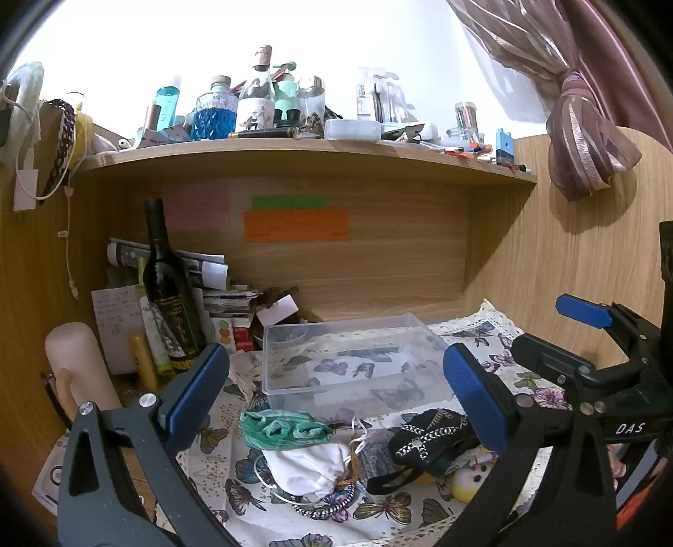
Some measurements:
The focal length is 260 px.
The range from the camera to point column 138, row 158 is twenty-two centimetres.
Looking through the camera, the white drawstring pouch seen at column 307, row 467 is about nineteen centimetres away.
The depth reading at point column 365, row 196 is fifty-two centimetres.
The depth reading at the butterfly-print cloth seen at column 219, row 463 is twenty centimetres.
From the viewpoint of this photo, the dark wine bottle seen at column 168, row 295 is twenty-nine centimetres away.
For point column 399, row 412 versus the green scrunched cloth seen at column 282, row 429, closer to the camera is the green scrunched cloth seen at column 282, row 429.
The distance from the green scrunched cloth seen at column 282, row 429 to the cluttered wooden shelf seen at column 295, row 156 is thirty centimetres.
